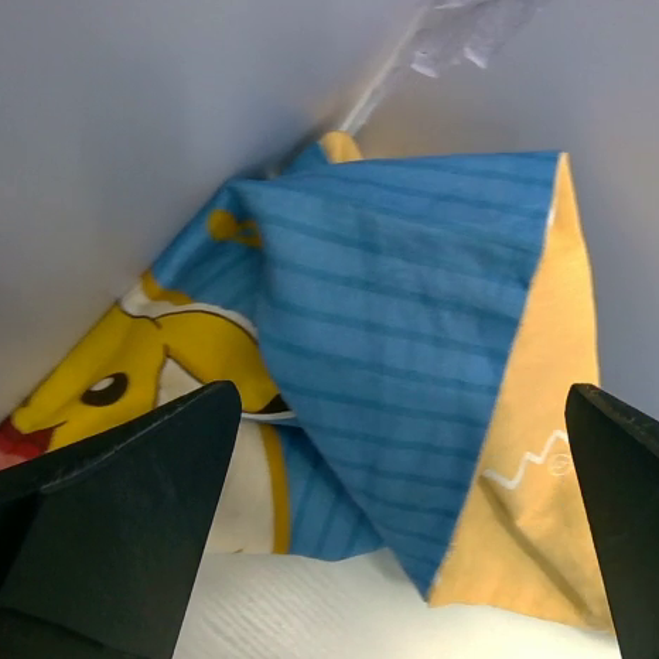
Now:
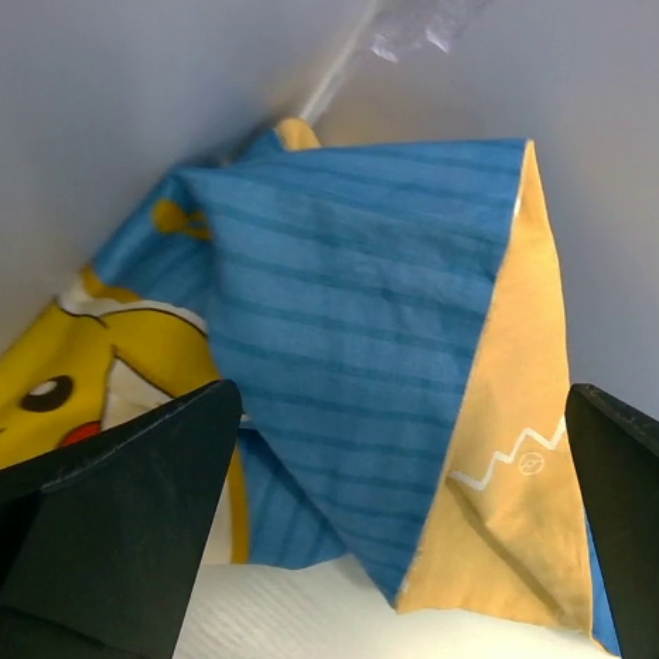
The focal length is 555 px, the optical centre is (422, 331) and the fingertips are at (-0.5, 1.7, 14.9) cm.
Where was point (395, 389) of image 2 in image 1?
[432, 389]
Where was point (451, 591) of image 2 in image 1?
[481, 587]
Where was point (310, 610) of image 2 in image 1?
[344, 601]
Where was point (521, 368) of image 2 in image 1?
[552, 372]
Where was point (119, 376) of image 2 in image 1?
[170, 374]
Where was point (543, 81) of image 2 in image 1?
[578, 96]
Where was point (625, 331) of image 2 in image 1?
[656, 338]
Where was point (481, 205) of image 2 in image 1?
[517, 216]
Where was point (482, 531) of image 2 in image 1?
[512, 529]
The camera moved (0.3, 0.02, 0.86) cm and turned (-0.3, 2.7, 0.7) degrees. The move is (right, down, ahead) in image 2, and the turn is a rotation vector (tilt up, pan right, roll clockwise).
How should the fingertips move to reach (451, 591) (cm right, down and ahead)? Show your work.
Same point in image 1: (481, 587)
Lens distortion: small
Corrected for the turn = (481, 587) rotated by (0.3, -2.7, -0.7) degrees = (458, 582)
Disparity in y = 582 - 591 = -9 px, too small to triangulate
Estimated depth ≈ 22.8 cm
Right of the camera = (x - centre x) × depth / focal length = (451 - 422) × 22.8 / 555 = 1.2 cm
Down from the camera = (y - centre y) × depth / focal length = (591 - 331) × 22.8 / 555 = 10.7 cm
From the fingertips = (right, down, depth) - fingertips = (1.2, 10.7, 22.8) - (-0.5, 1.7, 14.9) = (1.7, 9.0, 7.9) cm
Between the fingers? no
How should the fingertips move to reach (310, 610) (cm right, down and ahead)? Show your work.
Same point in image 1: (344, 601)
Lens distortion: small
Corrected for the turn = (344, 601) rotated by (0.3, -2.7, -0.7) degrees = (321, 601)
Disparity in x = 321 - 310 = 11 px
Pixels from centre = 321 - 422 = -101 px
Depth = (focal length × move right - pixels from centre × move ahead) / disparity = (555 × 0.3 - (-101) × 0.86) / 11 = (166.5 - (-86.86)) / 11 = 253.36 / 11 = 23.0 cm
Right of the camera = (x - centre x) × depth / focal length = (310 - 422) × 23.0 / 555 = -4.6 cm
Down from the camera = (y - centre y) × depth / focal length = (610 - 331) × 23.0 / 555 = 11.6 cm
From the fingertips = (right, down, depth) - fingertips = (-4.6, 11.6, 23.0) - (-0.5, 1.7, 14.9) = (-4.1, 9.9, 8.1) cm
Between the fingers? no
